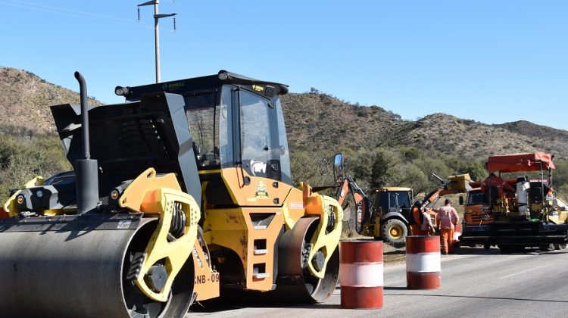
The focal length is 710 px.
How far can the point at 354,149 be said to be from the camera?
216 feet

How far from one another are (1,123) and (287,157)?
4407 centimetres

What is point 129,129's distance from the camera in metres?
9.10

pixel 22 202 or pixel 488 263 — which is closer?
pixel 22 202

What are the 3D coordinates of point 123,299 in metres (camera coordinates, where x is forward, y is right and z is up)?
(6.75, -1.52, -1.33)

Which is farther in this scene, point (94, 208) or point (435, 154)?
point (435, 154)

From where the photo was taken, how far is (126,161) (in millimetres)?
9203

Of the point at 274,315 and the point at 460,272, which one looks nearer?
the point at 274,315

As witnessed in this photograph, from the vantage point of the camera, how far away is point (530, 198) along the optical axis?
913 inches

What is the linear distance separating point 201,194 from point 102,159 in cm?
138

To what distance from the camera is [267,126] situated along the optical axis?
33.9 ft

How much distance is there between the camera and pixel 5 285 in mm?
7301

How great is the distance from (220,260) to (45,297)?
2.98m

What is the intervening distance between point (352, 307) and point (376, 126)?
66864 mm

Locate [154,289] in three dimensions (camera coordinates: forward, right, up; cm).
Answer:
(739, -135, -136)

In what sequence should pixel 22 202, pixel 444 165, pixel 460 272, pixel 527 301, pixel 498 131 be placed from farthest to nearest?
pixel 498 131 > pixel 444 165 > pixel 460 272 > pixel 527 301 > pixel 22 202

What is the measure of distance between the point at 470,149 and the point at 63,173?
66.0m

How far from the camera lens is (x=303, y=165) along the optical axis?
34531mm

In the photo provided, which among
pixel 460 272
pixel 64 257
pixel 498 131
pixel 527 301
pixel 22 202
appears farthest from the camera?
pixel 498 131

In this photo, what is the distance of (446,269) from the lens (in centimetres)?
1695

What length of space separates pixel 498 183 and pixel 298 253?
15.6m

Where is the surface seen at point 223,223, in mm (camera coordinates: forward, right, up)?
(9391, -793, -853)

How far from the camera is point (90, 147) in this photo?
9.34 metres
